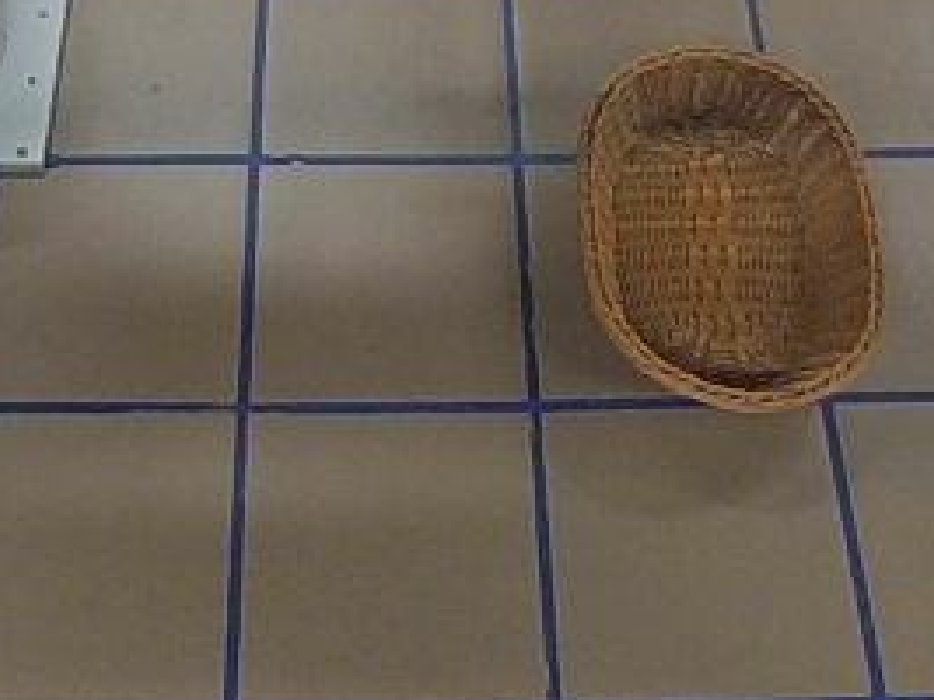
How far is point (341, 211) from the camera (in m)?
1.157
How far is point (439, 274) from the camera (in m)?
1.125
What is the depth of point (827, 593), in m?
0.984
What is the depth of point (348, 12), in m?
1.268
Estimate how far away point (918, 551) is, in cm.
100.0
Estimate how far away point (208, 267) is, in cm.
112.8
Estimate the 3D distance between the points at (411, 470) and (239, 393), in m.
0.156
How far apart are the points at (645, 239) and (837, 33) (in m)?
0.321
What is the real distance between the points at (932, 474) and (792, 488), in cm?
11.3
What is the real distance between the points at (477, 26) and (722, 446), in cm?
46.7
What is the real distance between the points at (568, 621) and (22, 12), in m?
0.753
